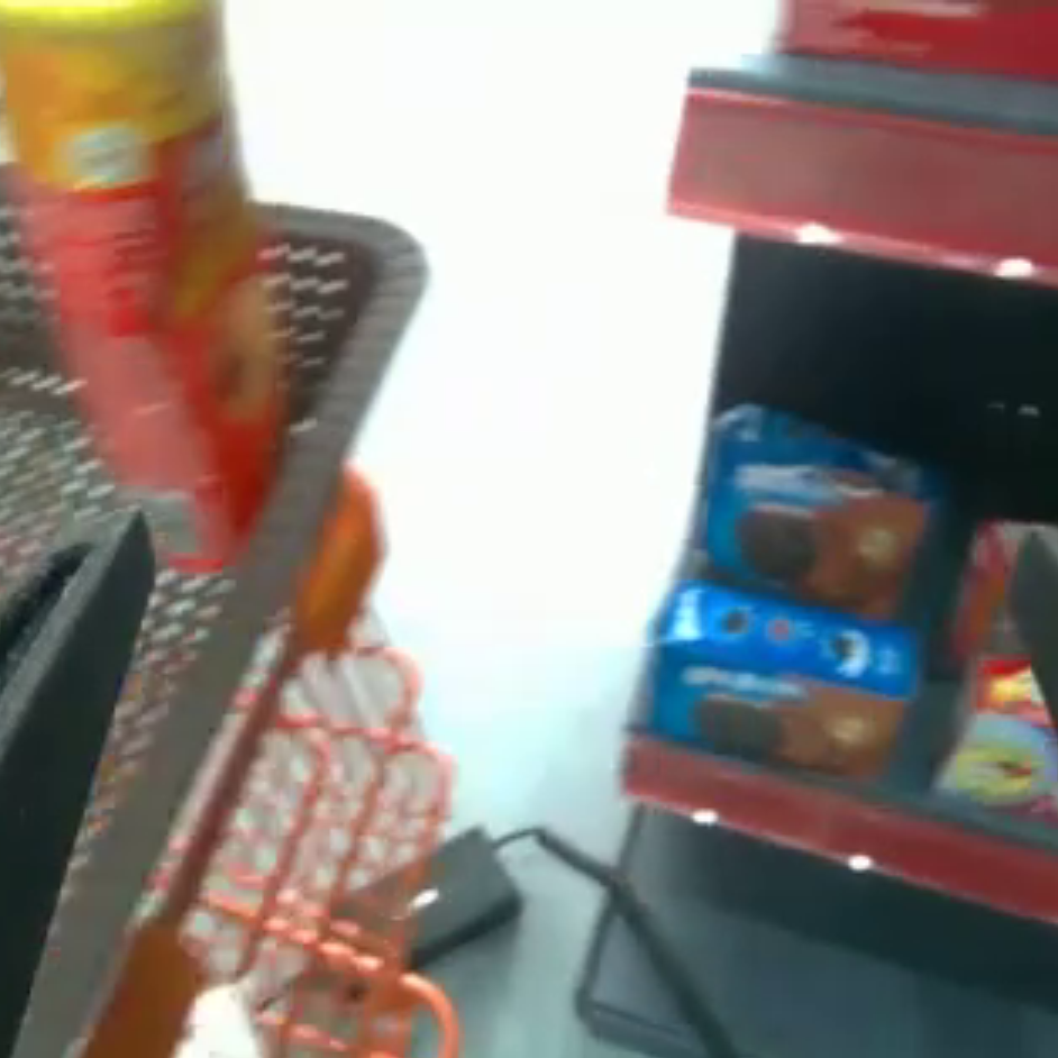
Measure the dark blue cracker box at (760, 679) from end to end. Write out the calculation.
Physical size: about 11.5 cm
Opposite edges: (654, 655), (904, 712)
Size in pixels = sqrt((904 - 654)^2 + (712 - 655)^2) = 256 px
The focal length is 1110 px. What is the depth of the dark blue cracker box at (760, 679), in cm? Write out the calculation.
Depth = focal length * physical size / size in pixels = 1110 * 11.5 / 256 = 49.9 cm
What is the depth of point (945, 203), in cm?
28.4
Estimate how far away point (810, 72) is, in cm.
29.4
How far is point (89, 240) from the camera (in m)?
0.229
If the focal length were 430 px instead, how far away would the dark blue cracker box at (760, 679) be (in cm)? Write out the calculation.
Depth = focal length * physical size / size in pixels = 430 * 11.5 / 256 = 19.3 cm
